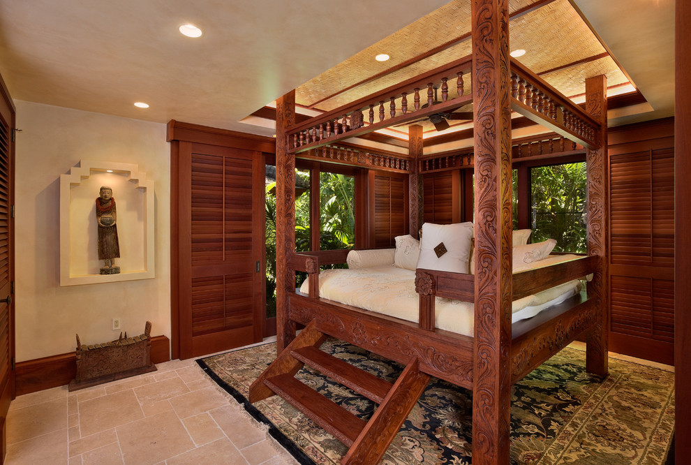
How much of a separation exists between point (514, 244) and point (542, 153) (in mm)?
949

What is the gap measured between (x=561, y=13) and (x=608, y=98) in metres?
1.57

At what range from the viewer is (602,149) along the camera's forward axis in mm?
3010

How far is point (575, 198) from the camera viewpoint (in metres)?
4.11

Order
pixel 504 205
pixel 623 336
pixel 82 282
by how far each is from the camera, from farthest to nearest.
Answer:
pixel 623 336
pixel 82 282
pixel 504 205

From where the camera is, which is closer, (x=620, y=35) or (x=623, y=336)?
(x=620, y=35)

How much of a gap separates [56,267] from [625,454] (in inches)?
171

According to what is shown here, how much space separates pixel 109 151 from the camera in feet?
10.9

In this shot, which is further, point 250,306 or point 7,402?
point 250,306

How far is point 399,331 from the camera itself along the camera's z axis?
2.20 metres

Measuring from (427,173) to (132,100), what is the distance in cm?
340

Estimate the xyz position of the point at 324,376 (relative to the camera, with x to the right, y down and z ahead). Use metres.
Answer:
(-0.19, 1.27, 3.11)

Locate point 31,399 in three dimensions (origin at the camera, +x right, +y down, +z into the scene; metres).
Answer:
(-2.48, 1.32, 2.79)

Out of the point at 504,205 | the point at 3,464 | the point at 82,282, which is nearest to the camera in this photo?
the point at 504,205

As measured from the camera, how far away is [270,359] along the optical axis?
11.6ft

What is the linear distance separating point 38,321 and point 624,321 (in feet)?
18.2

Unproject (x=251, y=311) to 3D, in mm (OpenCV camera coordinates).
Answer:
(-1082, 913, 4062)

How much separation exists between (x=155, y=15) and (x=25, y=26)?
716 mm

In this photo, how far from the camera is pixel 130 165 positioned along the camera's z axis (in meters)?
3.31

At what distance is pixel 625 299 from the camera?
12.0 ft

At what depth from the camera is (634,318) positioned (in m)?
3.60

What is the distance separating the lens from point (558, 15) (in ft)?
7.25

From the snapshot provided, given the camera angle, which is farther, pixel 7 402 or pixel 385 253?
pixel 385 253
